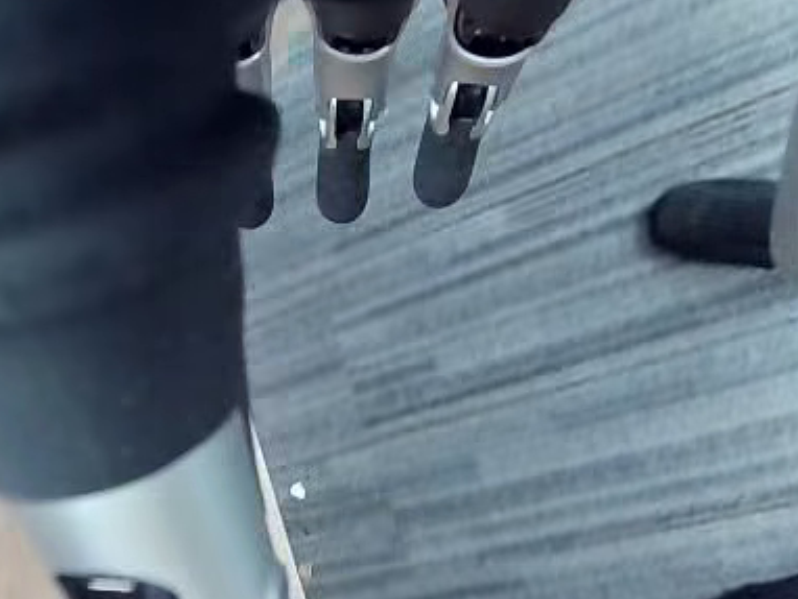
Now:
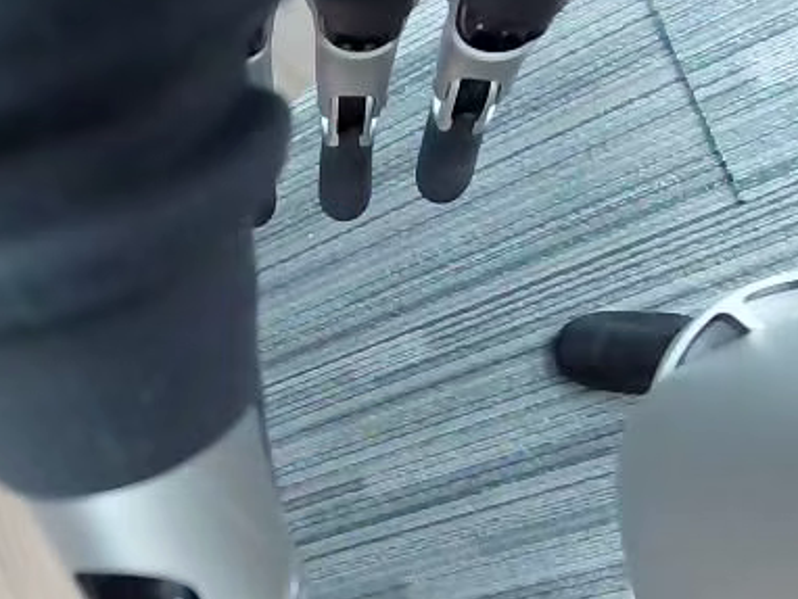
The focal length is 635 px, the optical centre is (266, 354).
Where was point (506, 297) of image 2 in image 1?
[597, 167]
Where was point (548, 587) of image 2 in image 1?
[629, 461]
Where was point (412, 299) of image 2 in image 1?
[494, 174]
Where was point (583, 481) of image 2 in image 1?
[673, 355]
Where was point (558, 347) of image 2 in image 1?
[652, 219]
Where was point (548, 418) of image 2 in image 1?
[638, 292]
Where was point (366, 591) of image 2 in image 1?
[437, 470]
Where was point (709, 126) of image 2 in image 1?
out of view
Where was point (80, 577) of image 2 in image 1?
on the gripper
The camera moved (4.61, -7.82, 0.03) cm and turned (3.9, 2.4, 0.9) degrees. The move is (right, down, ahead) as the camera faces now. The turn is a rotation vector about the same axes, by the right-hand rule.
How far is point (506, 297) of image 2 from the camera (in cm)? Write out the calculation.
Same point in image 1: (597, 167)
Lens distortion: small
Without the rotation = (597, 167) rotated by (-3.9, -2.4, -0.9) degrees = (556, 212)
Parallax in y = 212 - 297 = -85 px
Pixels from centre = 212 - 354 = -142 px
Depth = (focal length × move down - pixels from centre × move ahead) / parallax = (635 × (-7.82) - (-142) × 0.03) / (-85) = (-4965.7 - (-4.26)) / (-85) = -4961.44 / (-85) = 58.4 cm
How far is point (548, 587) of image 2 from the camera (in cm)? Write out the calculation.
Same point in image 1: (629, 461)
Lens distortion: small
Without the rotation = (629, 461) rotated by (-3.9, -2.4, -0.9) degrees = (601, 498)
Parallax in y = 498 - 587 = -89 px
Pixels from centre = 498 - 354 = 144 px
Depth = (focal length × move down - pixels from centre × move ahead) / parallax = (635 × (-7.82) - 144 × 0.03) / (-89) = (-4965.7 - 4.32) / (-89) = -4970.02 / (-89) = 55.8 cm
